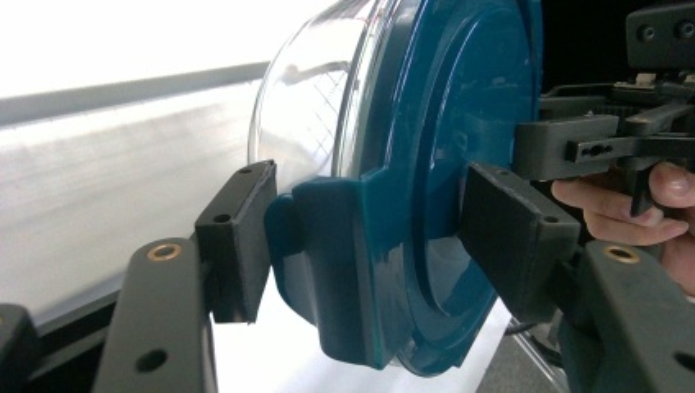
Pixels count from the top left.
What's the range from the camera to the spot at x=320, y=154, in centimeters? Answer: 11.2 cm
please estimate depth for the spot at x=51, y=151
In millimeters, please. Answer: 296 mm
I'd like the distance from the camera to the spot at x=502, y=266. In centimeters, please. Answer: 9.2 cm
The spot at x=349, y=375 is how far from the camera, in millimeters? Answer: 329 mm
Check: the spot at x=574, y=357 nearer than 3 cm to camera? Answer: nope
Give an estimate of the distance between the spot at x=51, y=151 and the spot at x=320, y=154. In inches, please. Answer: 11.9 in
